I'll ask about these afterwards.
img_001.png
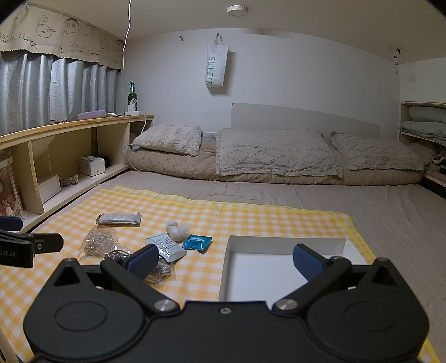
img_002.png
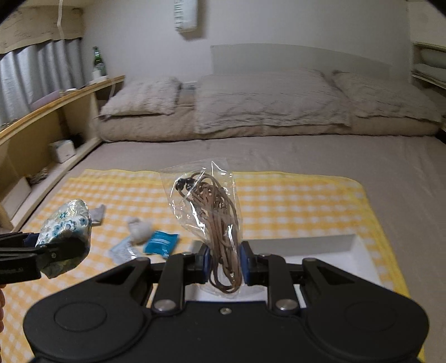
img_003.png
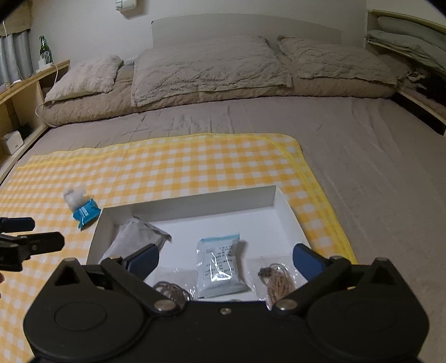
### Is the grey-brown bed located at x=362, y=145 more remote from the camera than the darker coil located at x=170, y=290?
Yes

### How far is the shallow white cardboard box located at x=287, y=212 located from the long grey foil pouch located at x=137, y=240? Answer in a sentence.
They're about 250 millimetres apart.

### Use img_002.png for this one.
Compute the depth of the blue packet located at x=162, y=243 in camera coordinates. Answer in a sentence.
It's about 410 millimetres away.

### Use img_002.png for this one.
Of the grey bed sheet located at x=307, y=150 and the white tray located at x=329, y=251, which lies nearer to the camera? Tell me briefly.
Looks like the white tray.

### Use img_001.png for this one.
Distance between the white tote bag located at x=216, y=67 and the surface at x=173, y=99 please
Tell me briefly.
Somewhere around 388 millimetres.

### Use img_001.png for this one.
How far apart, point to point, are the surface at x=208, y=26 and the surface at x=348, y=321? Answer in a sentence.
That's roughly 1580 millimetres.

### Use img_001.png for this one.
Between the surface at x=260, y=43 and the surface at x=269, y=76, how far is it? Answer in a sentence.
It's about 259 millimetres.

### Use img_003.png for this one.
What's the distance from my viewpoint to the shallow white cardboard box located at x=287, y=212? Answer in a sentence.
It's 338 millimetres away.

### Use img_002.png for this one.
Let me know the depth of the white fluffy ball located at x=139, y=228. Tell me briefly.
Looks like 431 millimetres.

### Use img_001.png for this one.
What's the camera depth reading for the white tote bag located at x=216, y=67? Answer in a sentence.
The depth is 1142 millimetres.

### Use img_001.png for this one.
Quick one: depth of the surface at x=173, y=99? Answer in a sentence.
It's roughly 1326 millimetres from the lens.

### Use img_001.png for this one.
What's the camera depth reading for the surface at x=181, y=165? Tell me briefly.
Somewhere near 1068 millimetres.

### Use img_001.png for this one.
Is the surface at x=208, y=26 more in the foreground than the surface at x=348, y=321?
No

